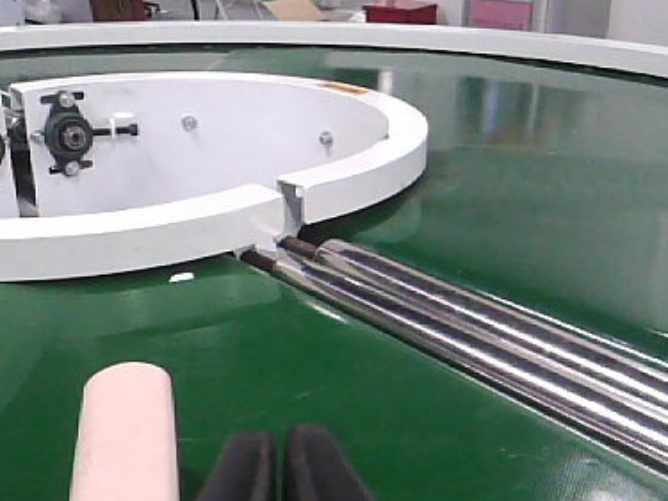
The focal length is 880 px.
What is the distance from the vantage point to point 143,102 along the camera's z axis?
1122 millimetres

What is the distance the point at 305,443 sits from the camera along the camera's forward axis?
110 mm

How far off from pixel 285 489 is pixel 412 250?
0.584 metres

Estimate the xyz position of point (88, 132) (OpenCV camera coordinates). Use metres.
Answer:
(-0.307, -0.148, 1.091)

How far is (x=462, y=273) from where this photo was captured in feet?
2.109

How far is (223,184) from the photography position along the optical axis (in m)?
1.131

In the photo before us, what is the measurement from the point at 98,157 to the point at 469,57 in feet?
2.207

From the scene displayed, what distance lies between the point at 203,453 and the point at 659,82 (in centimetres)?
105.2

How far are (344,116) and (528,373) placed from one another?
1.890 feet

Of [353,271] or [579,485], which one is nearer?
[579,485]

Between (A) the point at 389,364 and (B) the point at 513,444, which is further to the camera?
(A) the point at 389,364

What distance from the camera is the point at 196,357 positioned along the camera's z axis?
50.8cm

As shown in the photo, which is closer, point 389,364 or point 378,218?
point 389,364

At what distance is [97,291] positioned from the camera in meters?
0.588

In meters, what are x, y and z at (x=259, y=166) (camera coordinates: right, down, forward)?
(-0.094, -0.106, 1.112)

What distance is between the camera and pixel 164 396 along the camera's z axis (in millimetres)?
361

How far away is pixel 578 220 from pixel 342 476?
2.212ft

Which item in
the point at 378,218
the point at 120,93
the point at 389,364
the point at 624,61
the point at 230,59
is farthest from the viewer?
the point at 230,59

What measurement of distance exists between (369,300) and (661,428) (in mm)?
204

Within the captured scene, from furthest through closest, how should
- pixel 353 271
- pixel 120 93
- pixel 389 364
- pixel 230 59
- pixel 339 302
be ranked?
pixel 230 59, pixel 120 93, pixel 353 271, pixel 339 302, pixel 389 364

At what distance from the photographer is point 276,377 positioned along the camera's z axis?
0.488 m

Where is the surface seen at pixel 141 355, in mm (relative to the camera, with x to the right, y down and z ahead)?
(-113, 62, 509)

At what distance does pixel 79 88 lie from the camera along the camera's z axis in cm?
109.2
